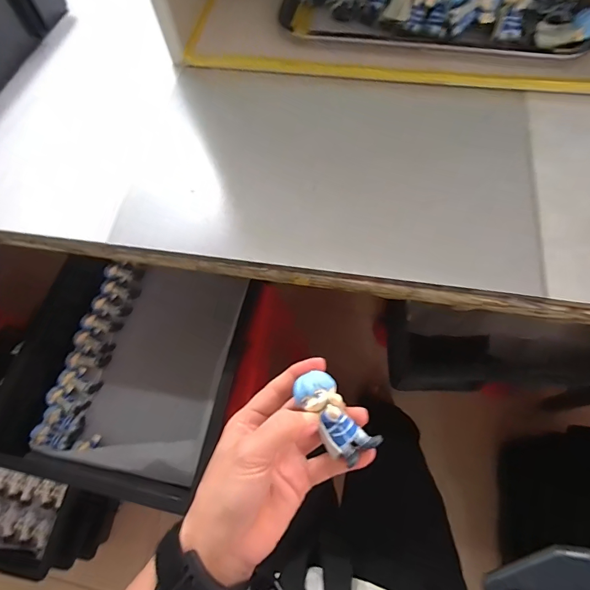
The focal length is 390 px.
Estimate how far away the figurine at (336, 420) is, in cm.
25.1
